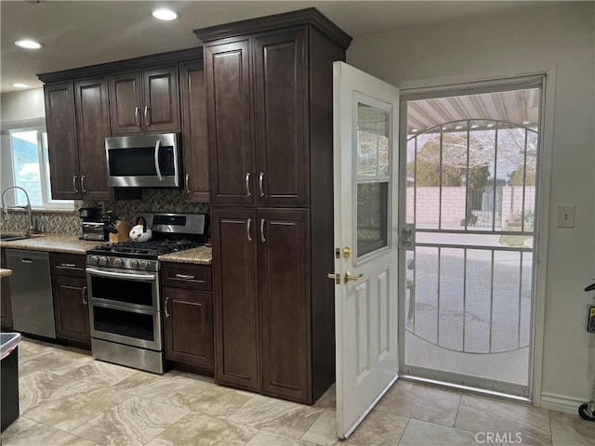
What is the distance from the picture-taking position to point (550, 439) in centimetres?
234

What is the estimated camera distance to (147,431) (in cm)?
248

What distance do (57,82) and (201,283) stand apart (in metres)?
2.37

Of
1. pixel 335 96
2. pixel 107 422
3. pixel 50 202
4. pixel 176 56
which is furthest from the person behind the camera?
pixel 50 202

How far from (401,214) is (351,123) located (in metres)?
1.01

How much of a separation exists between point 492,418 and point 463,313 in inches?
26.8

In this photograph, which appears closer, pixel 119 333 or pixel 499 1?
pixel 499 1

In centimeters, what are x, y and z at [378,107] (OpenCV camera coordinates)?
(48, -68, 258)

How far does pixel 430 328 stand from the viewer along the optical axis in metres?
3.10

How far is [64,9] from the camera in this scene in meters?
2.43

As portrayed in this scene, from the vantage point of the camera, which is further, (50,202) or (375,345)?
(50,202)

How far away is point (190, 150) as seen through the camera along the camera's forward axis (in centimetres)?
329

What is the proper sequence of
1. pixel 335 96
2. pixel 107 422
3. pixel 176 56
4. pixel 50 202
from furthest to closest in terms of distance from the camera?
pixel 50 202
pixel 176 56
pixel 107 422
pixel 335 96

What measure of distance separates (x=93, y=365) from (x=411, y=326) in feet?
8.02

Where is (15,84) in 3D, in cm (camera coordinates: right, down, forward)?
(-279, -138, 433)

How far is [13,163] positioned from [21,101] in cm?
75

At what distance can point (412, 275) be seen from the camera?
310cm

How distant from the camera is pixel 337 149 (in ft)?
7.18

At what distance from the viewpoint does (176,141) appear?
3299 millimetres

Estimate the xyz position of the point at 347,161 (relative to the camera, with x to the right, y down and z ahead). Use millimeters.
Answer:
(255, -316, 2238)

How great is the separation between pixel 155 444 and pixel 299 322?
1023 millimetres

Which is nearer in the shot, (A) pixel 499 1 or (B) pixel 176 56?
(A) pixel 499 1

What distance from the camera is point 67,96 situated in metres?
3.83
